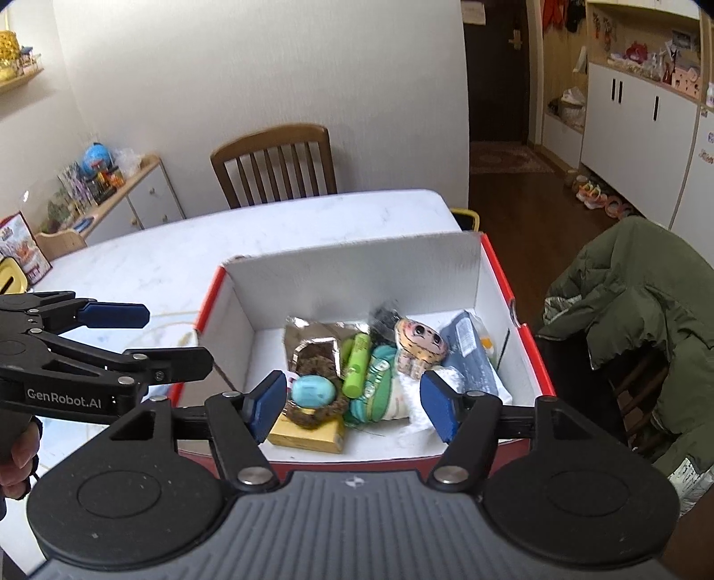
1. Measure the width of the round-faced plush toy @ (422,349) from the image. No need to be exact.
4 cm.
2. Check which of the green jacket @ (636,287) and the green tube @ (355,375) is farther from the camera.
The green jacket.
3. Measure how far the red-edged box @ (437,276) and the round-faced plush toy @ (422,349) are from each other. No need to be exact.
10 cm.
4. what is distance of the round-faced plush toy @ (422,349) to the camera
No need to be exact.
29 cm.
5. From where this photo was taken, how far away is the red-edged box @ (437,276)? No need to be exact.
35 cm.
